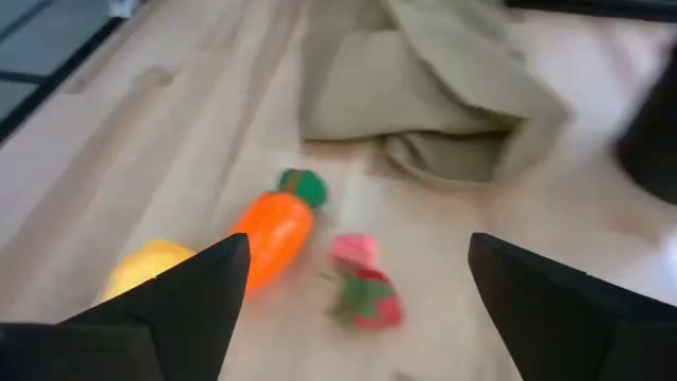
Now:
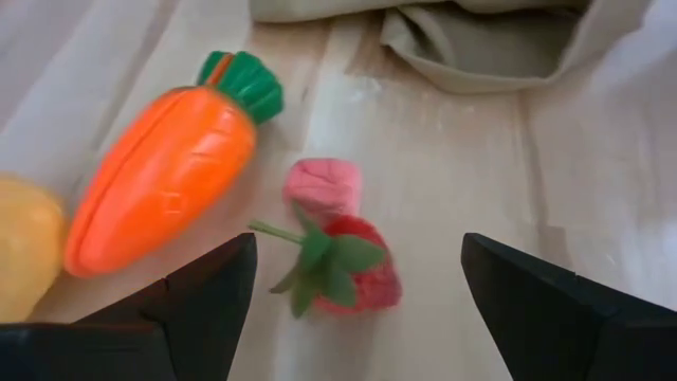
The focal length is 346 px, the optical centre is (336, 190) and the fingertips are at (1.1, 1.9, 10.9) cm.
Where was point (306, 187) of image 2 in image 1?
[344, 251]
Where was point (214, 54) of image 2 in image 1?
[287, 170]
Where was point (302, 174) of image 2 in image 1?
[340, 242]
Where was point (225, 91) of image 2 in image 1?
[297, 194]
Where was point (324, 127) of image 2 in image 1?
[352, 211]
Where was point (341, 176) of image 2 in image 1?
[365, 245]
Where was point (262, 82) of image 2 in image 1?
[317, 187]
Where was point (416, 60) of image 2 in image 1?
[410, 169]
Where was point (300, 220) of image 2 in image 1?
[343, 271]
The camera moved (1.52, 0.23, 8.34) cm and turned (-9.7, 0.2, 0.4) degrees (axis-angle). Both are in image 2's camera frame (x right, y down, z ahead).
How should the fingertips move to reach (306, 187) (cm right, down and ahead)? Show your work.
Same point in image 1: (344, 251)
Lens distortion: small
Without the rotation = (344, 251) rotated by (9.7, -0.2, -0.4) degrees = (343, 192)
Shift in x = 343 − 306 = 37 px
Pixels from centre = 343 − 336 = 7 px
Depth = (focal length × move right − pixels from centre × move ahead) ÷ shift = (346 × 1.52 − 7 × 8.34) ÷ 37 = (525.92 − 58.38) ÷ 37 = 467.54 ÷ 37 = 12.6 cm
Right of the camera = (x − centre x) × depth ÷ focal length = (306 − 336) × 12.6 ÷ 346 = -1.1 cm
Down from the camera = (y − centre y) × depth ÷ focal length = (187 − 190) × 12.6 ÷ 346 = -0.1 cm
From the fingertips = (right, down, depth) − fingertips = (-1.1, -0.1, 12.6) − (1.1, 1.9, 10.9) = (-2.2, -2.0, 1.7) cm
Between the fingers? no
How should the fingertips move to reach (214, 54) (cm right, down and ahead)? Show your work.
Same point in image 1: (287, 170)
Lens distortion: small
Without the rotation = (287, 170) rotated by (9.7, -0.2, -0.4) degrees = (284, 110)
Shift in x = 284 − 214 = 70 px
Pixels from centre = 284 − 336 = -52 px
Depth = (focal length × move right − pixels from centre × move ahead) ÷ shift = (346 × 1.52 − (-52) × 8.34) ÷ 70 = (525.92 − (-433.68)) ÷ 70 = 959.6 ÷ 70 = 13.7 cm
Right of the camera = (x − centre x) × depth ÷ focal length = (214 − 336) × 13.7 ÷ 346 = -4.8 cm
Down from the camera = (y − centre y) × depth ÷ focal length = (54 − 190) × 13.7 ÷ 346 = -5.4 cm
From the fingertips = (right, down, depth) − fingertips = (-4.8, -5.4, 13.7) − (1.1, 1.9, 10.9) = (-5.9, -7.3, 2.8) cm
Between the fingers? no
